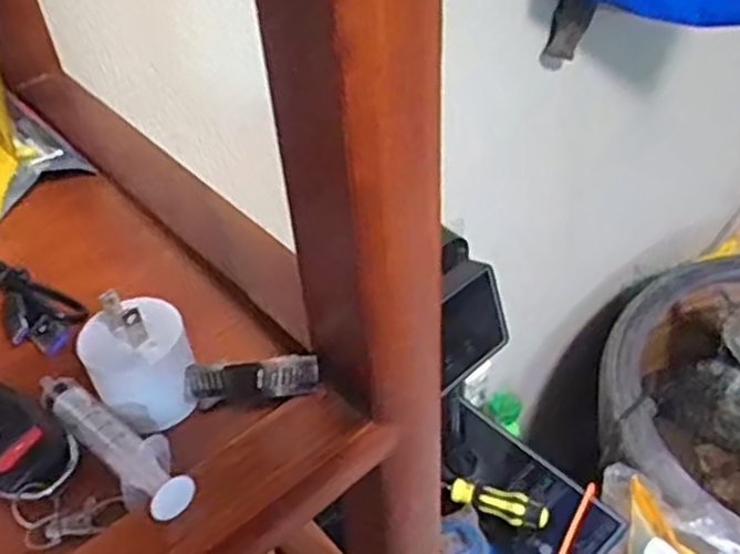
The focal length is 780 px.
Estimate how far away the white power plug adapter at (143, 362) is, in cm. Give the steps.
Edge pixels: (142, 296), (142, 434)
Physical span ≈ 4.8 cm
Span in the image = 434 - 296 = 138 px
Distance from the camera = focal length · physical span / span in the image = 780 · 4.8 / 138 = 27.1 cm
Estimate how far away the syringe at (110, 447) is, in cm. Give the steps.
Edge pixels: (56, 377), (173, 519)
Physical span ≈ 6.2 cm
Span in the image = √((173 - 56)² + (519 - 377)²) = 184 px
Distance from the camera = focal length · physical span / span in the image = 780 · 6.2 / 184 = 26.3 cm
